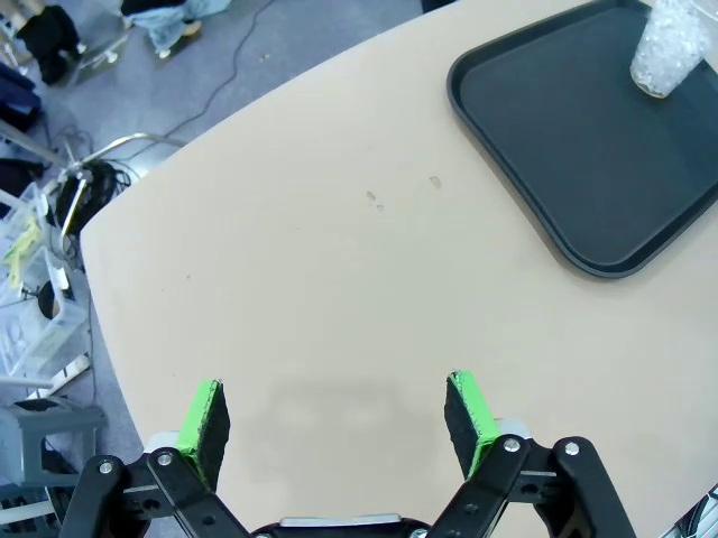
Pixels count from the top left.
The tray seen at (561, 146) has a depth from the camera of 323mm.
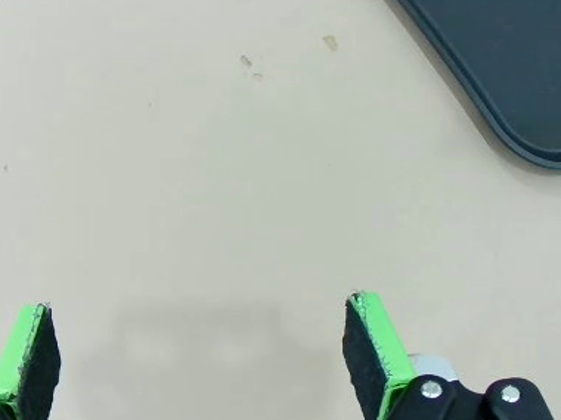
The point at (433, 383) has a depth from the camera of 101mm.
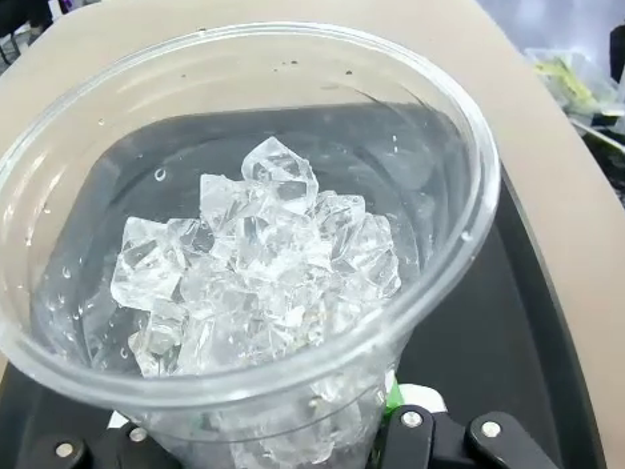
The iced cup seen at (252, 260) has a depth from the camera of 107mm.
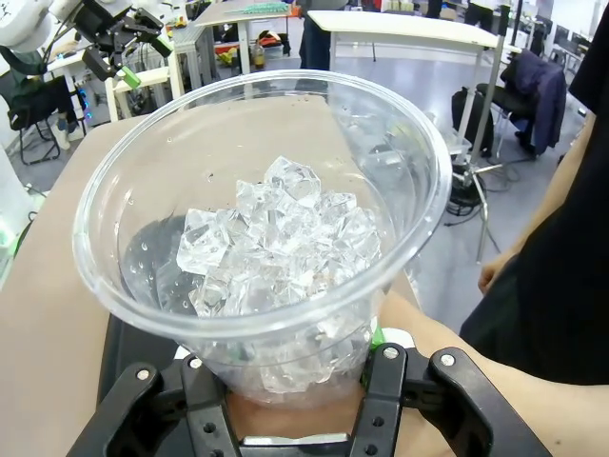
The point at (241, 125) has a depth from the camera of 139mm.
